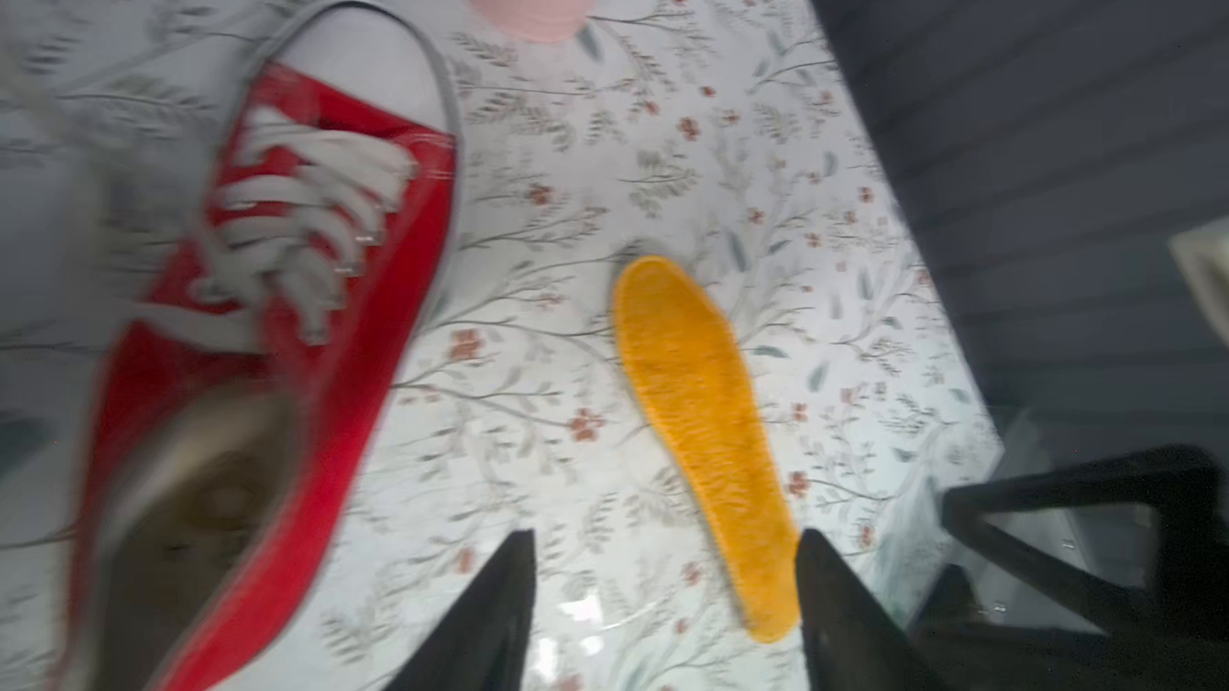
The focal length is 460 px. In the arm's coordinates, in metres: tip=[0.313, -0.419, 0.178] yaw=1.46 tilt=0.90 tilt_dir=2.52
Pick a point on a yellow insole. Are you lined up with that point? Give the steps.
Yellow insole: pixel (686, 372)
Spot straight below the gripper: (487, 484)
Offset right in the picture ≈ 0.108 m
Offset up in the picture ≈ 0.055 m
Picture right, in the arm's axes = (cos(yaw), sin(yaw)) = (cos(1.46), sin(1.46)) = (0.111, 0.994)
Picture up, in the arm's axes = (-sin(yaw), cos(yaw)) = (-0.994, 0.111)
Move = offset right · picture right + offset up · picture up = 0.108 · (0.111, 0.994) + 0.055 · (-0.994, 0.111) = (-0.043, 0.113) m
Target = tip + move = (0.313, -0.419) + (-0.043, 0.113) = (0.270, -0.306) m
Distance to move = √((-0.043)² + 0.113²) = 0.121 m
Lined up (within 0.02 m)? 0.121 ≥ 0.02, so no
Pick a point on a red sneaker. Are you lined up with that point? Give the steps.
Red sneaker: pixel (250, 369)
Spot straight below the gripper: (487, 484)
Offset right in the picture ≈ -0.087 m
Offset up in the picture ≈ 0.041 m
Picture right, in the arm's axes = (cos(yaw), sin(yaw)) = (cos(1.46), sin(1.46)) = (0.111, 0.994)
Picture up, in the arm's axes = (-sin(yaw), cos(yaw)) = (-0.994, 0.111)
Move = offset right · picture right + offset up · picture up = -0.087 · (0.111, 0.994) + 0.041 · (-0.994, 0.111) = (-0.050, -0.082) m
Target = tip + move = (0.313, -0.419) + (-0.050, -0.082) = (0.263, -0.501) m
Distance to move = √((-0.050)² + (-0.082)²) = 0.096 m
Lined up (within 0.02 m)? 0.096 ≥ 0.02, so no
